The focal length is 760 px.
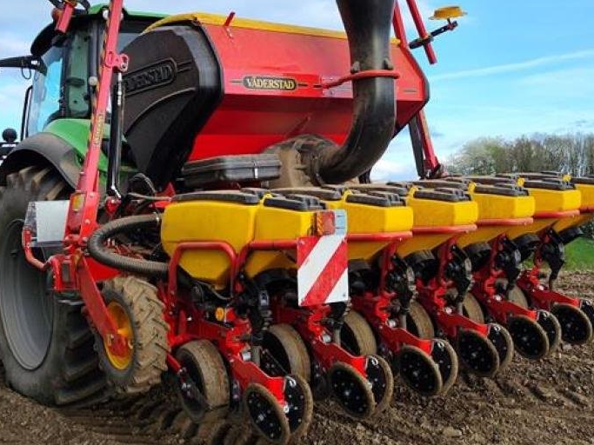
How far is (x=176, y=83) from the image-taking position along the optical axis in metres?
4.09

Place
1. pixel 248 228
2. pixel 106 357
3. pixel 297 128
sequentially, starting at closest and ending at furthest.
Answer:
pixel 248 228 < pixel 106 357 < pixel 297 128

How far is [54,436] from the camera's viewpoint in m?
4.17

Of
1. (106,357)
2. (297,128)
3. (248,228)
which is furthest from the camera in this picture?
(297,128)

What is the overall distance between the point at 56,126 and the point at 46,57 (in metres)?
1.03

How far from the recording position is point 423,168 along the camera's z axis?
5.24 m

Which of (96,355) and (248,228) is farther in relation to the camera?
(96,355)

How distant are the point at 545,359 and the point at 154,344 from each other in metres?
2.81

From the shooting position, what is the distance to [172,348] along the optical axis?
11.7 ft

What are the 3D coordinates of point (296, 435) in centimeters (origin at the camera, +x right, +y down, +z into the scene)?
(0, 88, 319)

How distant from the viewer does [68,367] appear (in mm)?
4298

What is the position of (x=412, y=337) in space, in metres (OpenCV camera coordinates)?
(0.57, 0.57, 3.76)

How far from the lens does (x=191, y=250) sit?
3.36m

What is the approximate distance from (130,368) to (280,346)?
69 cm

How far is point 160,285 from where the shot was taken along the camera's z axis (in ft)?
12.0

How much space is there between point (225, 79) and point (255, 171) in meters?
0.51

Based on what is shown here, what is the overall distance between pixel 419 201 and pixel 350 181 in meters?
1.08

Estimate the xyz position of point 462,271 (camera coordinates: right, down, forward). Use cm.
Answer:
(89, 26, 410)

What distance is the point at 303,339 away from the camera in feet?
11.8

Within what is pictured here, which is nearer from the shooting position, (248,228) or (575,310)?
(248,228)

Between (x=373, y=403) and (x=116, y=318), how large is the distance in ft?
4.14

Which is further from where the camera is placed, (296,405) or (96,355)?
(96,355)

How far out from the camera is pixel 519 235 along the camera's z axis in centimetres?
448
